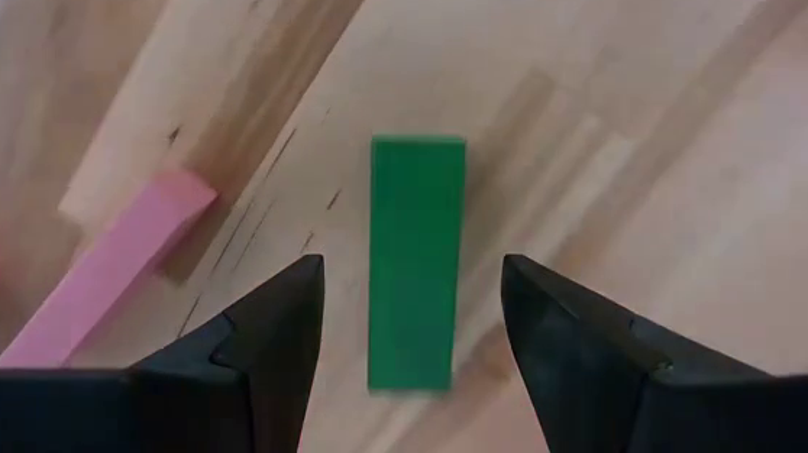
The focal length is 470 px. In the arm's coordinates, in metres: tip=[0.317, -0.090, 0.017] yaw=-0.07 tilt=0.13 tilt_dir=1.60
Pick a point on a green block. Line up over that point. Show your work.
Green block: at (416, 264)
Going straight down, the gripper lands at: (412, 247)
Error right in the picture ≈ 0.001 m
Error up in the picture ≈ -0.005 m
Picture right, in the arm's axes = (cos(yaw), sin(yaw)) = (cos(-0.07), sin(-0.07)) = (0.998, -0.070)
Picture up, in the arm's axes = (-sin(yaw), cos(yaw)) = (0.070, 0.998)
Move = error right × picture right + error up × picture up = 0.001 × (0.998, -0.070) + (-0.005) × (0.070, 0.998) = (0.001, -0.005) m
Goal = tip + move = (0.317, -0.090) + (0.001, -0.005) = (0.318, -0.095) m
Distance to move = √(0.001² + (-0.005)²) = 0.005 m
Lined up before moving (within 0.02 m)? 0.005 < 0.02, so yes
